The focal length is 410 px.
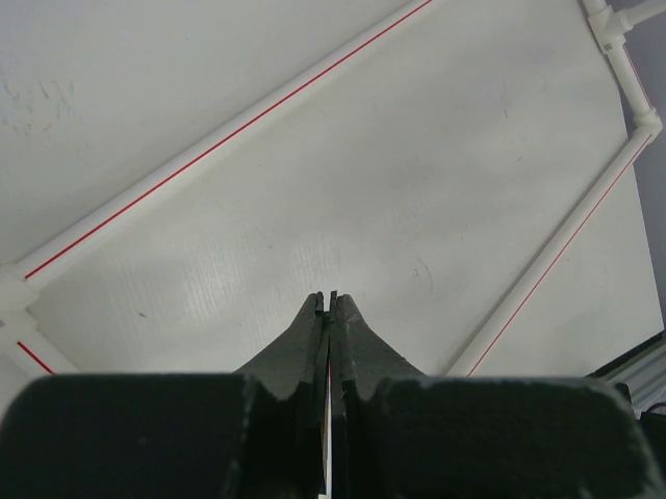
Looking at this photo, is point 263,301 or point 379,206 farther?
point 379,206

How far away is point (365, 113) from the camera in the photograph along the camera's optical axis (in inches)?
18.27

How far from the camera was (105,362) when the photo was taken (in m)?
0.340

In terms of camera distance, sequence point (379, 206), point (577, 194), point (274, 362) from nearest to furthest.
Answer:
point (274, 362) → point (379, 206) → point (577, 194)

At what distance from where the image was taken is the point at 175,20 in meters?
0.379

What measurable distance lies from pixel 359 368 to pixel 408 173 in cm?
43.0

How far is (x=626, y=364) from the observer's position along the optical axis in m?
0.651

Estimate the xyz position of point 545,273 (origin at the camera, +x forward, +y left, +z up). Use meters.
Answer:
(0.556, -0.288, -0.025)

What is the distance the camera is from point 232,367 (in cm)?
38.5

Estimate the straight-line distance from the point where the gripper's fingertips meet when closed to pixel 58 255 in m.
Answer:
0.261

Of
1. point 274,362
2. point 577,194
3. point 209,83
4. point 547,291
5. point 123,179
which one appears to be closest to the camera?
point 274,362

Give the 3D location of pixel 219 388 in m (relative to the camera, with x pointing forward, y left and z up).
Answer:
(0.034, 0.010, -0.011)

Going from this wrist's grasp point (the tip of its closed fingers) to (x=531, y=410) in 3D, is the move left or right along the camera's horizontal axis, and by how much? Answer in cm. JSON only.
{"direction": "right", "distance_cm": 1.7}

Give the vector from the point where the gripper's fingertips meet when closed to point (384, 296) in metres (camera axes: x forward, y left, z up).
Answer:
(0.312, -0.057, -0.029)

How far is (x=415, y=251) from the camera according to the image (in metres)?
0.484

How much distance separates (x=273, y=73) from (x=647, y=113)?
644mm

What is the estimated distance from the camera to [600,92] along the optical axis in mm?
659

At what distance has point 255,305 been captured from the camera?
0.398 meters

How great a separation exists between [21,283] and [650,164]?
896mm

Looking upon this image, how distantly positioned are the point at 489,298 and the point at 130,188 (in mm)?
433

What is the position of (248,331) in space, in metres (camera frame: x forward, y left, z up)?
(0.394, 0.084, -0.072)

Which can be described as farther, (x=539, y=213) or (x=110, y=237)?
(x=539, y=213)

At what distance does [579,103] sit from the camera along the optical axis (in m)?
0.634

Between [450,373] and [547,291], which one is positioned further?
[547,291]

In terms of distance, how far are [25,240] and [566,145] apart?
68.4 centimetres

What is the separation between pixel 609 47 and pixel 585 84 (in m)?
0.078

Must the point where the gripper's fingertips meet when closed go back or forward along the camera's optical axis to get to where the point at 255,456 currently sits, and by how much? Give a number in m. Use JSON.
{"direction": "back", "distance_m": 0.108}
